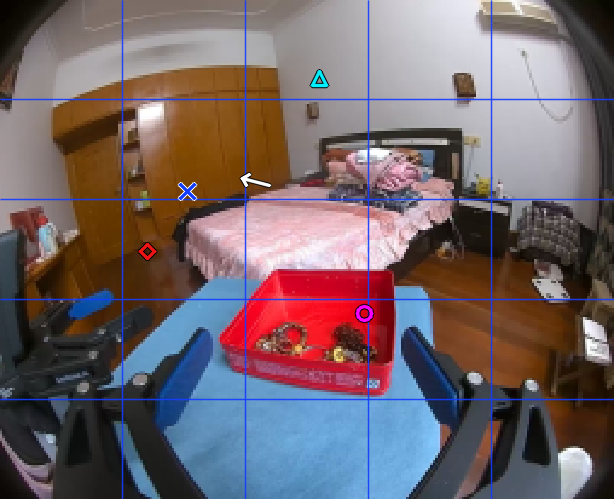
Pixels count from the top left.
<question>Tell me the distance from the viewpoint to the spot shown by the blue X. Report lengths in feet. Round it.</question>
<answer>about 9 feet</answer>
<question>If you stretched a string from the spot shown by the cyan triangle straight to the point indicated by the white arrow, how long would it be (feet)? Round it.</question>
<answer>about 6 feet</answer>
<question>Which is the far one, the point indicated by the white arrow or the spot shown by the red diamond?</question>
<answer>the point indicated by the white arrow</answer>
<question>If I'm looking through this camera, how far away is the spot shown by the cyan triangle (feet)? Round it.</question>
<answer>about 8 feet</answer>
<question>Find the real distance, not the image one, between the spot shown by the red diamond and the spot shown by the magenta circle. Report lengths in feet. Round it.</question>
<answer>about 11 feet</answer>
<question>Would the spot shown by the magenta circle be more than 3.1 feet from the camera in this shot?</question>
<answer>nope</answer>
